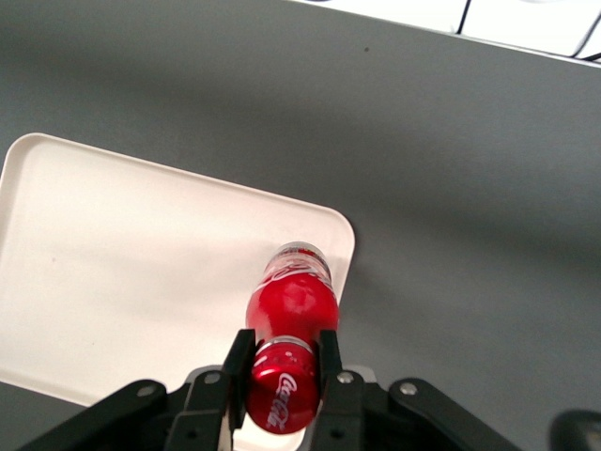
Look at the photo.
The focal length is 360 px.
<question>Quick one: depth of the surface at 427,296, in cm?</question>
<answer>~36.3 cm</answer>
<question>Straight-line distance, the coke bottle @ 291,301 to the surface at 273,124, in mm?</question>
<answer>~240 mm</answer>
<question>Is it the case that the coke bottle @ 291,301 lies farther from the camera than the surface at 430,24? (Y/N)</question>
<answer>N</answer>
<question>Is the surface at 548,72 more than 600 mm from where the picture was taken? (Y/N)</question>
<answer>N</answer>
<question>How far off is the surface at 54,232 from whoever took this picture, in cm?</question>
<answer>~37.2 cm</answer>
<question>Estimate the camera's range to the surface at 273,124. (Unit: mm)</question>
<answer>~363 mm</answer>
